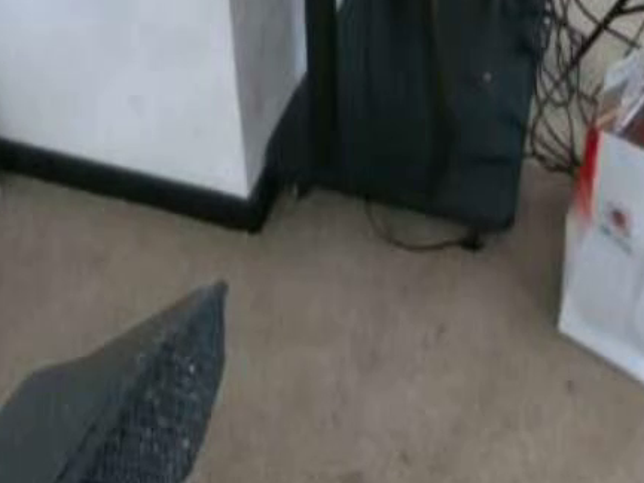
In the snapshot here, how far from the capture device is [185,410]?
10.9cm

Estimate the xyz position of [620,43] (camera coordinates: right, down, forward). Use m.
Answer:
(0.644, -0.323, 1.482)

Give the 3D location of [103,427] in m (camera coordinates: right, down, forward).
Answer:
(-0.025, 0.016, 0.089)

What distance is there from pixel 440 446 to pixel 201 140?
0.53m

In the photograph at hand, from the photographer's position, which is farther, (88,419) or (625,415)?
(625,415)

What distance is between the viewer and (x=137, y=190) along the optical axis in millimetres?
1302

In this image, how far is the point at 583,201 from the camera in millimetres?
987

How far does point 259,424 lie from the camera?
1071mm

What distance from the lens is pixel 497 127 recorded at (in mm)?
1275

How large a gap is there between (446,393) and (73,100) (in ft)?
2.27

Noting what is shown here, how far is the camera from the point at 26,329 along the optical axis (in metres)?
1.21

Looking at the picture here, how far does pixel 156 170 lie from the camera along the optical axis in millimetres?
1277

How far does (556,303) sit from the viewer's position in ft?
3.74

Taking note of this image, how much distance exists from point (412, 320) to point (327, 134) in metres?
0.30

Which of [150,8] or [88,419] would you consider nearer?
[88,419]

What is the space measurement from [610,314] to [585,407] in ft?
0.37

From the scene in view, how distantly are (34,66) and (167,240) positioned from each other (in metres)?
0.28

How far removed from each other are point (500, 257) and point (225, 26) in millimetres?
520

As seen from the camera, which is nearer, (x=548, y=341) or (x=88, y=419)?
(x=88, y=419)

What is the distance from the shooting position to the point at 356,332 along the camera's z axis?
114.7 cm

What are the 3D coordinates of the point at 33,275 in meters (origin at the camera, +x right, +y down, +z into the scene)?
(-0.453, 0.044, 1.271)
